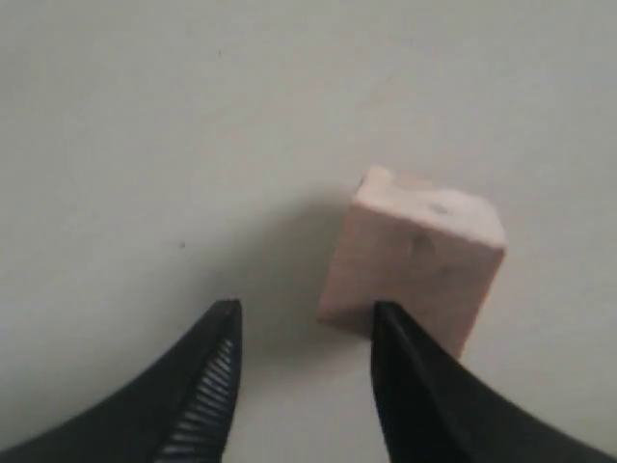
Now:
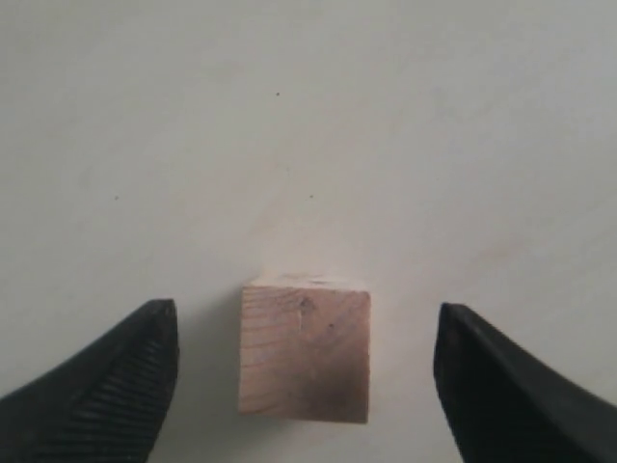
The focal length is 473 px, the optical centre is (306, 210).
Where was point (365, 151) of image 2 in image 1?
[499, 22]
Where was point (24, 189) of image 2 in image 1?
[119, 25]
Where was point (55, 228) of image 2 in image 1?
[146, 70]
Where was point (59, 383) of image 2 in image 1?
on the gripper
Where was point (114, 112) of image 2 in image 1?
out of view
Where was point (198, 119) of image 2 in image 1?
out of view
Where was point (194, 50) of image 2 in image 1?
out of view
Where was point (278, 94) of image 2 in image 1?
out of view
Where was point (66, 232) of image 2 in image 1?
[156, 77]
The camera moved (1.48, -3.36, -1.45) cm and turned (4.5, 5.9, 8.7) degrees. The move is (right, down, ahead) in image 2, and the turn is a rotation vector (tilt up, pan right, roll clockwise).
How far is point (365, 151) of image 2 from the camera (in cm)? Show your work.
In image 1: (499, 22)
Lens distortion: small
Corrected for the turn = (499, 22) rotated by (-4.5, -5.9, -8.7) degrees = (414, 47)
Shift in y = 47 - 151 = -104 px
Pixels from centre = 47 - 210 = -163 px
Depth = (focal length * move down - pixels from centre * move ahead) / shift = (473 * (-3.36) - (-163) * (-1.45)) / (-104) = (-1589.28 - 236.35) / (-104) = -1825.63 / (-104) = 17.6 cm
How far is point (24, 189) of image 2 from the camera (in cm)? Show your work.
In image 1: (119, 25)
Lens distortion: small
Corrected for the turn = (119, 25) rotated by (-4.5, -5.9, -8.7) degrees = (42, 93)
Shift in y = 93 - 189 = -96 px
Pixels from centre = 93 - 210 = -117 px
Depth = (focal length * move down - pixels from centre * move ahead) / shift = (473 * (-3.36) - (-117) * (-1.45)) / (-96) = (-1589.28 - 169.65) / (-96) = -1758.93 / (-96) = 18.3 cm
